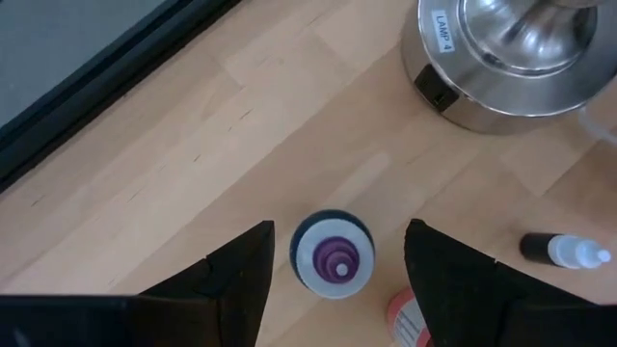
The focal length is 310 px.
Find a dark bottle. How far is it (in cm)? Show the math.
Pixel: (565, 252)
Edge pixels: (563, 267), (566, 234)
Apparent size = √((566 - 563)² + (267 - 234)²) = 33 px
Actual size ≈ 1.8 cm
Distance from the camera = focal length × actual size / apparent size = 310 × 1.8 / 33 = 16.9 cm
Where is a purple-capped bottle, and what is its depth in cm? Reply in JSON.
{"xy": [335, 262], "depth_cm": 10.4}
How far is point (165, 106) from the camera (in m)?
0.214
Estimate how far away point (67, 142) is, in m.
0.212
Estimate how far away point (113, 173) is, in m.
0.208
